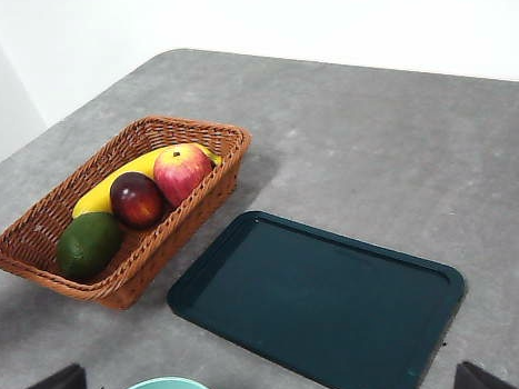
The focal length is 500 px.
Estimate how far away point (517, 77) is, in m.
0.709
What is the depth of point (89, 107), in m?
0.907
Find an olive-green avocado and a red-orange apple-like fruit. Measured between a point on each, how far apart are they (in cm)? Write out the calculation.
Olive-green avocado: at (89, 242), depth ≈ 54.3 cm
Red-orange apple-like fruit: at (181, 173), depth ≈ 57.1 cm
Difference in the image plane ≈ 12.4 cm
Depth difference = 57.1 - 54.3 = 2.8 cm
Total distance = √(difference in the image plane² + depth difference²) = √(12.4² + 2.8²) = 12.7 cm
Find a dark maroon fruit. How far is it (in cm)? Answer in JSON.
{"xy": [138, 197], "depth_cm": 57.3}
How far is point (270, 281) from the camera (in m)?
0.523
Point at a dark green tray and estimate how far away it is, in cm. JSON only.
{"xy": [317, 305], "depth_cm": 49.0}
